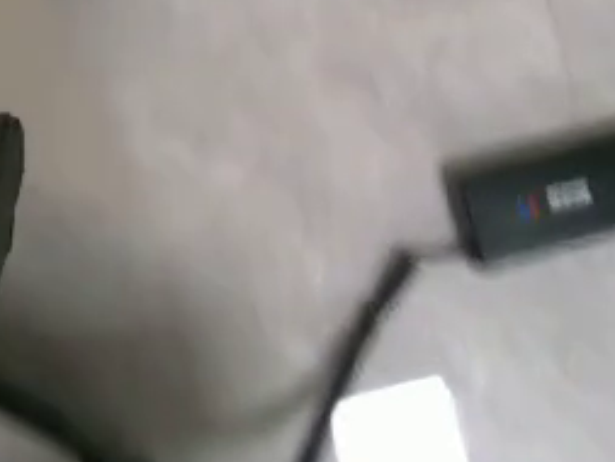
- From where this photo was taken, how far away is point <604, 10>? (Unit: mm) Roughly is fine. Return JSON.
- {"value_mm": 821}
- Point <484, 249> is how far from point <319, 20>? (Unit: mm) Roughly is fine. Return JSON.
- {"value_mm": 280}
- distance camera point <249, 1>
(Unit: mm) Roughly is fine. Return JSON.
- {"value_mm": 799}
- Tell me if point <448, 275> is beyond 2000 millimetres from the camera. Return JSON.
- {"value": false}
- Find the distance between point <227, 127> and the camera. (Unit: mm) Roughly is fine. Return JSON.
- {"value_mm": 790}
